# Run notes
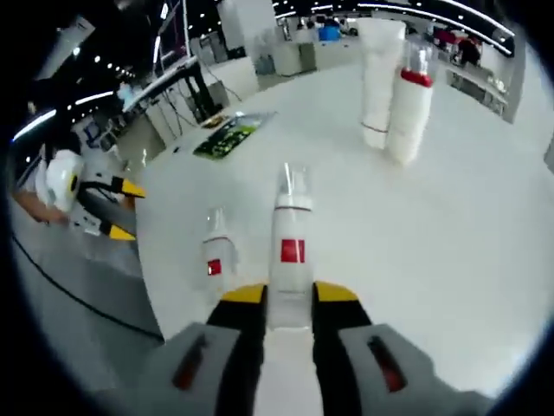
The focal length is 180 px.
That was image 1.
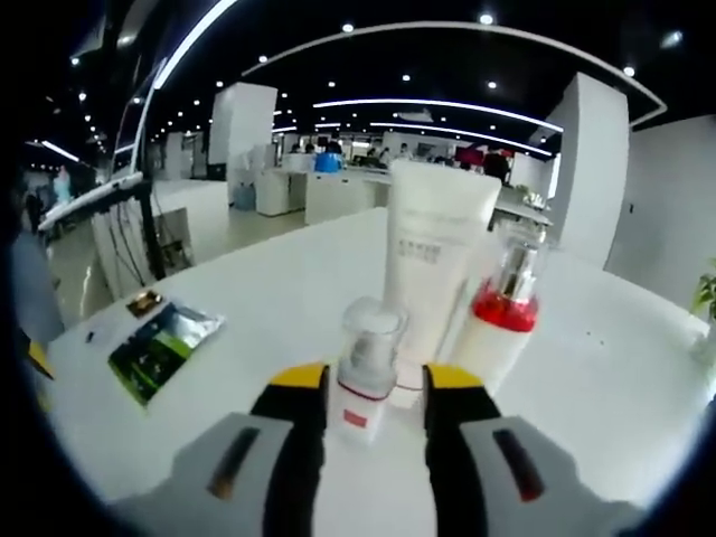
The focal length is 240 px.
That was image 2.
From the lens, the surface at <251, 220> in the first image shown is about 202 mm away.
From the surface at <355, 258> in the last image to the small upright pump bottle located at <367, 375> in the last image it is 359 mm.
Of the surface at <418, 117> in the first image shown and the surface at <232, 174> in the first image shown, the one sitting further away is the surface at <232, 174> in the first image shown.
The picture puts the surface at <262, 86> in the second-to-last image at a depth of 2853 mm.
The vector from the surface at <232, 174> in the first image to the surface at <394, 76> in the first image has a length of 254 mm.
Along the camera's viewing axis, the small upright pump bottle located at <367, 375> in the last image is 100 mm out.
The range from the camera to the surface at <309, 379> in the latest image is 85 mm.
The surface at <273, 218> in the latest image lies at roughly 3391 mm from the camera.
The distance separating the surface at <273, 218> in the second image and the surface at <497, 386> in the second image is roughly 3738 mm.
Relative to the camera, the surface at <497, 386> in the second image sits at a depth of 117 mm.
